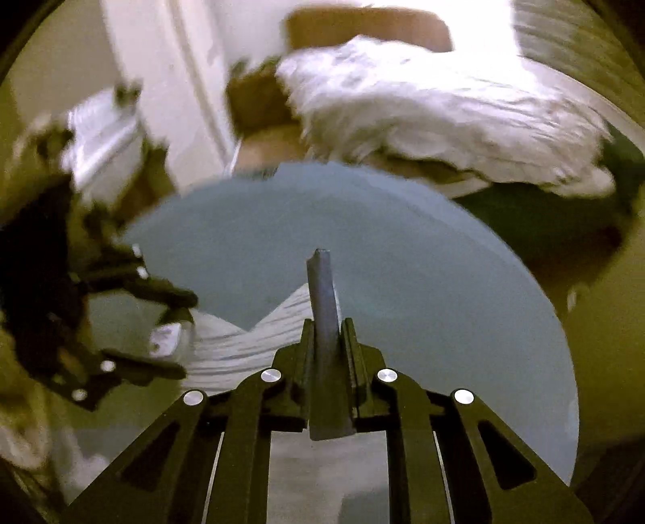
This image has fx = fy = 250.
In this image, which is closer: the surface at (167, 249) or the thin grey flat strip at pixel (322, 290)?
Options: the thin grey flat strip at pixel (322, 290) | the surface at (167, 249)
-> the thin grey flat strip at pixel (322, 290)
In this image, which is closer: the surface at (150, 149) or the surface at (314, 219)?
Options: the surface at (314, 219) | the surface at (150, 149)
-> the surface at (314, 219)
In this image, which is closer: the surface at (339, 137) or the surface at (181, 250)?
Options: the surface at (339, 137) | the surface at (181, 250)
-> the surface at (181, 250)
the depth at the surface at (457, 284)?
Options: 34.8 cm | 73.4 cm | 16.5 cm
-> 16.5 cm
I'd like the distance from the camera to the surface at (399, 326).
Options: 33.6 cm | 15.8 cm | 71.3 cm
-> 15.8 cm
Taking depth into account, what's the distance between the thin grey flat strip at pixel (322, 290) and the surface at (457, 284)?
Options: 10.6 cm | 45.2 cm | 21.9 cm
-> 10.6 cm
